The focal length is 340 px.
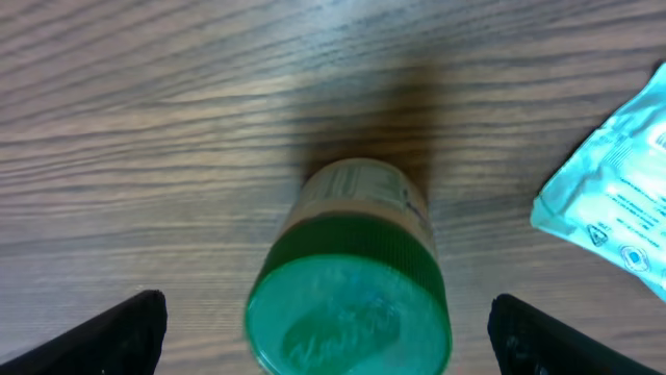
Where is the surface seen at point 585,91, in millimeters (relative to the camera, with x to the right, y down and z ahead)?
(108, -40, 141)

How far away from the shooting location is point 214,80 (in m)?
0.16

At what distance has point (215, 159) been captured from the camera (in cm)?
18.0

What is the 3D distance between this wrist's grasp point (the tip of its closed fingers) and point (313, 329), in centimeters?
1.5

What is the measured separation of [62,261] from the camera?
229mm

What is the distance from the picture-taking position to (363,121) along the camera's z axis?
6.30 inches

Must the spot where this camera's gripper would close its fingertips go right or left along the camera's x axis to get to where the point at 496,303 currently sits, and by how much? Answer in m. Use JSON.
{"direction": "right", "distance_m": 0.046}

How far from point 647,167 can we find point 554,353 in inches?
4.93

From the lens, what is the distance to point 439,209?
0.566ft

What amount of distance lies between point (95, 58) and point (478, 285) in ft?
0.77

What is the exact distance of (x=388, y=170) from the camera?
0.15 metres

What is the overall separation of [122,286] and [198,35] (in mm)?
178

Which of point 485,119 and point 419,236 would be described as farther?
point 485,119

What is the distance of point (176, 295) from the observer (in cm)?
22.6

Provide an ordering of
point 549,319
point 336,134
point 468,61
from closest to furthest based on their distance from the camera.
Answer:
point 549,319
point 468,61
point 336,134

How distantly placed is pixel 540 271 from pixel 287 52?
17.0cm

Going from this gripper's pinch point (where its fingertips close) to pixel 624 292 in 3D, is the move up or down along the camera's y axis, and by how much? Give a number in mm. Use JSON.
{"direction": "down", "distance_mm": 21}

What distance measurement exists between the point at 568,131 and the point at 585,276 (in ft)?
0.27

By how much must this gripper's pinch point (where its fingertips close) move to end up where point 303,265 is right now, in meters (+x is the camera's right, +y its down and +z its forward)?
(-0.007, -0.012, 0.002)

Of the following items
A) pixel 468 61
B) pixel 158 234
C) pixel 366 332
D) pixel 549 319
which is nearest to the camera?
pixel 549 319

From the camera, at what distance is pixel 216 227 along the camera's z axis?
19.8 cm

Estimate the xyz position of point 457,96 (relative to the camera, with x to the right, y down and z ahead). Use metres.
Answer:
(0.056, -0.040, 0.149)

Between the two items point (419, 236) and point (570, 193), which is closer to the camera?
point (419, 236)

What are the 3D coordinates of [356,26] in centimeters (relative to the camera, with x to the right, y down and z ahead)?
(1.1, -6.8, 14.4)

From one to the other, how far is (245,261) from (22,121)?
0.485ft

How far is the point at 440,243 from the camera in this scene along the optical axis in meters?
0.18

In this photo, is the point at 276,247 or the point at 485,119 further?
the point at 485,119
